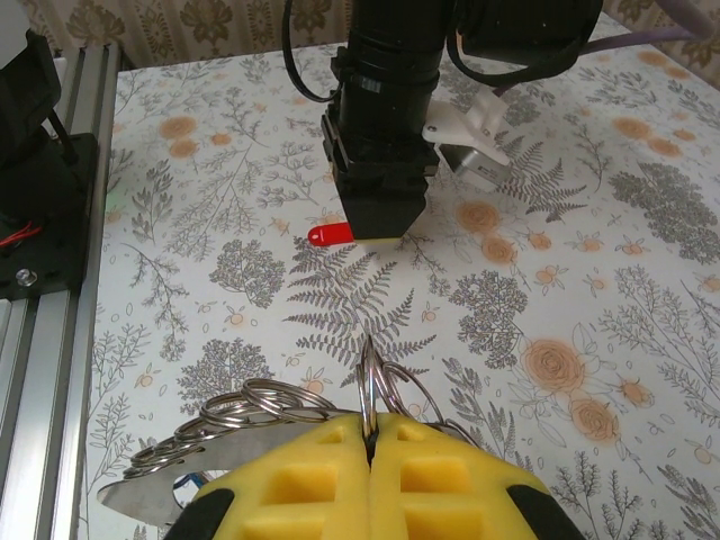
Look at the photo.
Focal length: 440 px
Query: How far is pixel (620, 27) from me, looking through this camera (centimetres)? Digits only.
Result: 63.3
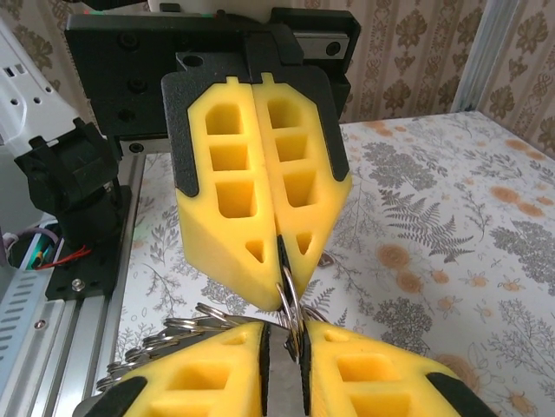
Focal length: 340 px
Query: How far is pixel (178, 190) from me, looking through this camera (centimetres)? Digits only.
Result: 8.8
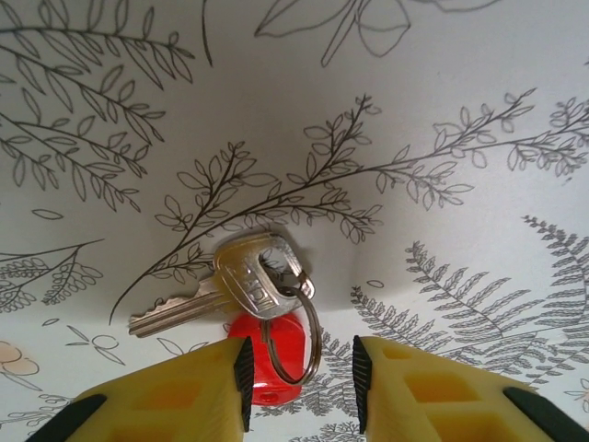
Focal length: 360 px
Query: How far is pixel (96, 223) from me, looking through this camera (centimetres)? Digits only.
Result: 7.9
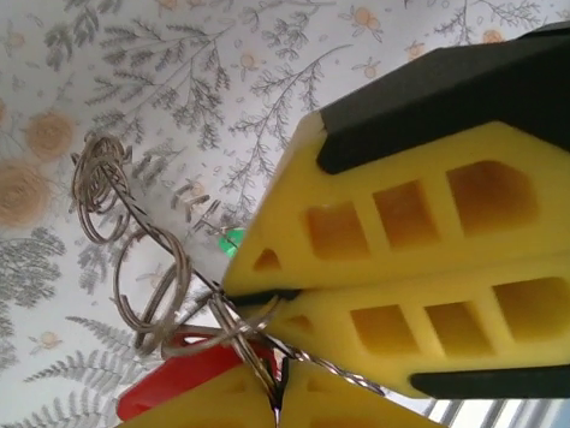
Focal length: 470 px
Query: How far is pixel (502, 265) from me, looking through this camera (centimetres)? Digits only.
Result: 6.6
